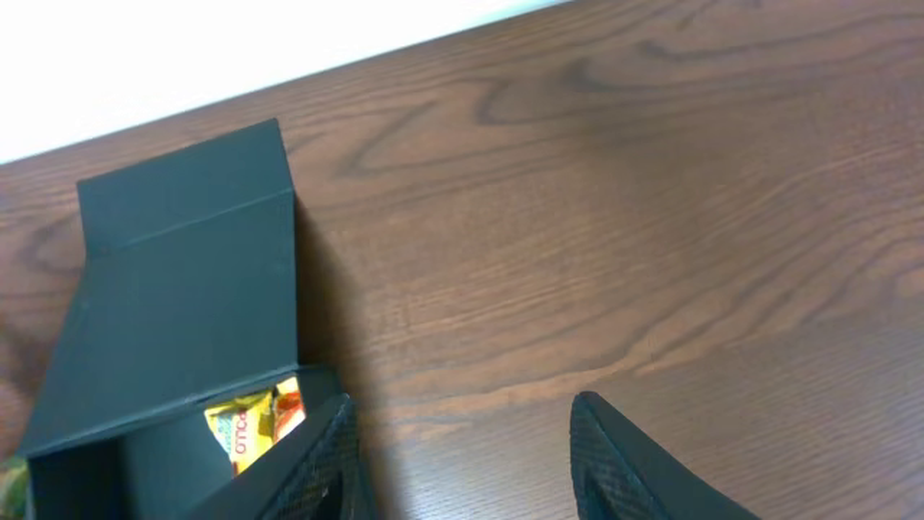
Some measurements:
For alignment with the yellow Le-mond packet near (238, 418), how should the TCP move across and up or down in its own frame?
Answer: 17.1 centimetres left and 19.2 centimetres down
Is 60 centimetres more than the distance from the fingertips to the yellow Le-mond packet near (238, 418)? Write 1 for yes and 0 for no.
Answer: 1
